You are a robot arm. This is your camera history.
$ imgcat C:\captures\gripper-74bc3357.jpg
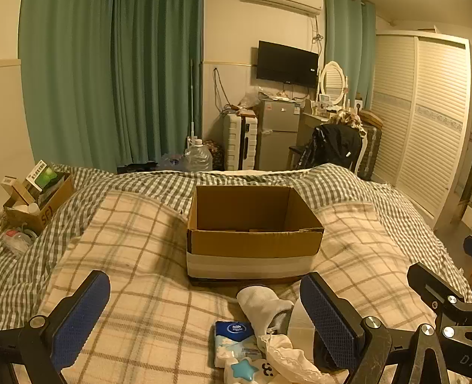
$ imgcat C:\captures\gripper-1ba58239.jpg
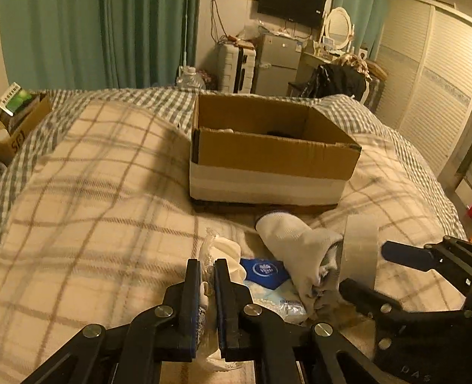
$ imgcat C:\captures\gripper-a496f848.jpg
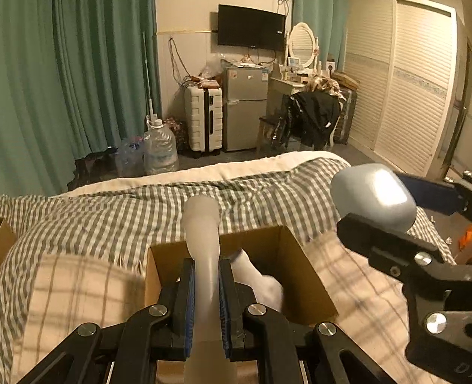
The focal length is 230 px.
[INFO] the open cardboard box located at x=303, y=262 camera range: 307 mm
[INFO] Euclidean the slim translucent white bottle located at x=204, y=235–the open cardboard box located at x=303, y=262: 229 mm
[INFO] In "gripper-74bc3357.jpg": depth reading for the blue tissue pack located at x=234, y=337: 236 mm
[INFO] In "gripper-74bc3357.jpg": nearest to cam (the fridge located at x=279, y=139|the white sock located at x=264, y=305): the white sock
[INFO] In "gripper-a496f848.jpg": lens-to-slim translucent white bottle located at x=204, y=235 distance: 123 mm
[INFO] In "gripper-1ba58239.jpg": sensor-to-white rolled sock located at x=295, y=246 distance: 204 mm
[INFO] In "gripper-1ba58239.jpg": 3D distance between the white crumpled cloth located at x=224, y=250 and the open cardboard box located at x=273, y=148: 142 mm
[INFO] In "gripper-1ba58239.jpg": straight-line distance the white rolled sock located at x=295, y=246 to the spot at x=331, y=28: 2772 mm
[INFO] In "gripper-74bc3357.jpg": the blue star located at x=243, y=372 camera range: 175 mm
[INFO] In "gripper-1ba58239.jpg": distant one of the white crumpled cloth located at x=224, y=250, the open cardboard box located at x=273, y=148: the open cardboard box
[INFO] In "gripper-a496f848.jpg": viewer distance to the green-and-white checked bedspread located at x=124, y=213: 437 mm
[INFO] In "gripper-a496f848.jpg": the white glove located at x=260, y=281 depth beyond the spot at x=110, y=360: 238 mm
